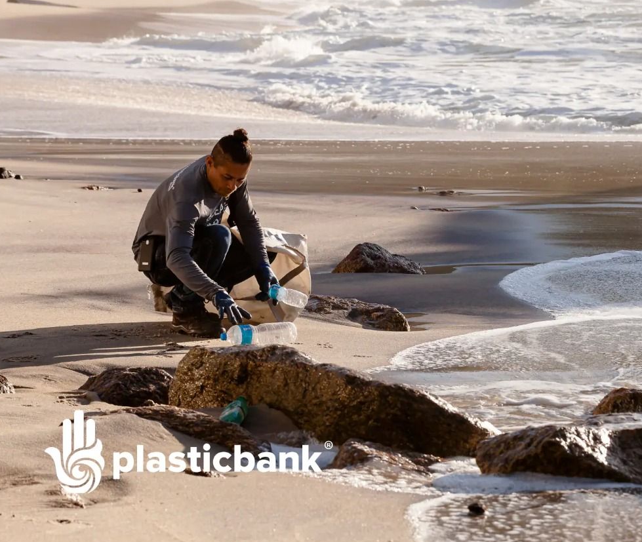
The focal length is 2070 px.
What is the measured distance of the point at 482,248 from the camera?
56.4ft

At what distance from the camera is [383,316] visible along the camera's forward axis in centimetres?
1169

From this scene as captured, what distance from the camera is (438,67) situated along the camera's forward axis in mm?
63937

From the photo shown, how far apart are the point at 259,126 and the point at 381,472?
125 ft

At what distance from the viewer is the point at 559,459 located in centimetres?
636

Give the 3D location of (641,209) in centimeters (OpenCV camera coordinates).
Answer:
(328, -63, 2117)

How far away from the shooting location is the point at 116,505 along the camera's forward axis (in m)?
5.58

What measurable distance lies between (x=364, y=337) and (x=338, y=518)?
522 centimetres

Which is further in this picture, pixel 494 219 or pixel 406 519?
pixel 494 219

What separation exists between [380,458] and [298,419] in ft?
2.55

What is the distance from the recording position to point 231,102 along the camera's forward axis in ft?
181

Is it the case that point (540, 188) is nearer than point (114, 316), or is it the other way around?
point (114, 316)

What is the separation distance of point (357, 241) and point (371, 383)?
1036cm

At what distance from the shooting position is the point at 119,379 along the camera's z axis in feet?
27.0

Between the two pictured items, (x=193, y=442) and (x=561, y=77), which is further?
(x=561, y=77)

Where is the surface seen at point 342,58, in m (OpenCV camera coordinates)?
(0.76, -7.49, 72.69)

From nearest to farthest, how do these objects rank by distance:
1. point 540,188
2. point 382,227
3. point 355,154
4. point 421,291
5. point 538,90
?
point 421,291, point 382,227, point 540,188, point 355,154, point 538,90

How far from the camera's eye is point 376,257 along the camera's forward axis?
48.7ft

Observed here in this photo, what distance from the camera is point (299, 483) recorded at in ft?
20.6

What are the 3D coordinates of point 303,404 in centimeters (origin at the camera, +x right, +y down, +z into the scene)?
(-6, 48, 749)

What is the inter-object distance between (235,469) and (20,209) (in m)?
12.2

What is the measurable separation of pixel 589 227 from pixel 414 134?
2396 centimetres

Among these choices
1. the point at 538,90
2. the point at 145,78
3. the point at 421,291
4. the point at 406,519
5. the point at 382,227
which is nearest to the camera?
the point at 406,519
